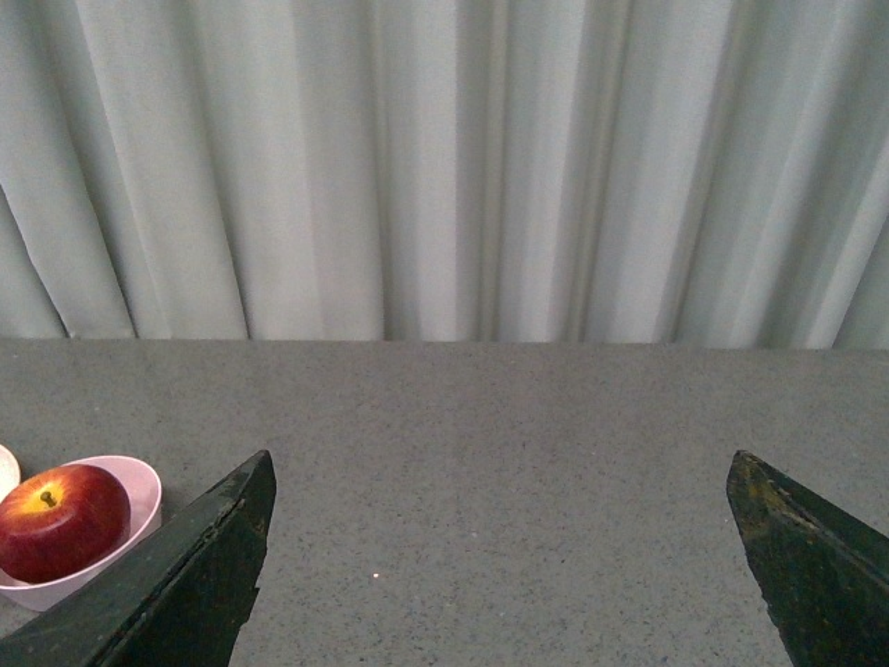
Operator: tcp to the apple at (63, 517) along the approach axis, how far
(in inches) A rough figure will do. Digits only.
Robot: 7
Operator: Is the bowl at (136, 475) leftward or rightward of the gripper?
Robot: left
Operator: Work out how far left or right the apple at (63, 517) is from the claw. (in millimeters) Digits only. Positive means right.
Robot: -259
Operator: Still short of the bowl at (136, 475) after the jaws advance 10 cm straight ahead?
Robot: yep
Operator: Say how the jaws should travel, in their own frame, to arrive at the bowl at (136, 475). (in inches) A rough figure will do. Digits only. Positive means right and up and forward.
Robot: -10, -10, 10
